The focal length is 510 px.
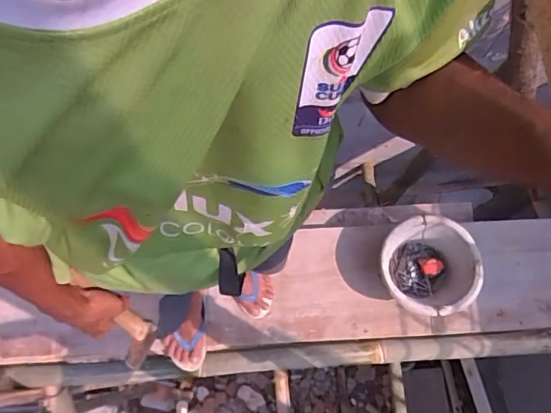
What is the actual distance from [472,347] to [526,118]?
1268mm

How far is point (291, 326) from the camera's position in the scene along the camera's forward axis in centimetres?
144.1

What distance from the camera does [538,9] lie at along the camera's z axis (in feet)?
1.220

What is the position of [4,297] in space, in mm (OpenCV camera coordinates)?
(-729, 246, 1368)

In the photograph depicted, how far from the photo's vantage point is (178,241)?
0.453 m

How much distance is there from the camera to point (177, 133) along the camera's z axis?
0.263 meters

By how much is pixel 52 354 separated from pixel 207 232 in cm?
114.8

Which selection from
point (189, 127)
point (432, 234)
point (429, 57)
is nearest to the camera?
point (189, 127)

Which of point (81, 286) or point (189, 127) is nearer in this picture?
point (189, 127)

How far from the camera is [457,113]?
364mm

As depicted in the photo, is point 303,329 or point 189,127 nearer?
point 189,127

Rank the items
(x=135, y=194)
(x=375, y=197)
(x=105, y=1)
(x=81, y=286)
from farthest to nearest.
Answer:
1. (x=375, y=197)
2. (x=81, y=286)
3. (x=135, y=194)
4. (x=105, y=1)

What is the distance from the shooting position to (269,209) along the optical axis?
37.9cm

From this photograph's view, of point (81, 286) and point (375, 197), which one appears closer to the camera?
point (81, 286)

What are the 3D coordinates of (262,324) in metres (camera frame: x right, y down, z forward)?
(-0.036, 0.333, 1.431)

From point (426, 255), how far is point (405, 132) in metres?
1.090

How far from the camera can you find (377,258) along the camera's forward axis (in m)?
1.539

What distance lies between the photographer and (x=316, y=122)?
0.966ft

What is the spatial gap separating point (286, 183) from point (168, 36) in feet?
0.528

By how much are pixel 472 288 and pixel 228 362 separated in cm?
68.2

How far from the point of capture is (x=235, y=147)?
30.0cm

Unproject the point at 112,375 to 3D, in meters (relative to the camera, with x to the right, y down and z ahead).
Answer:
(-0.444, 0.459, 1.379)

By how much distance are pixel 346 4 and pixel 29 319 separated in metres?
1.420
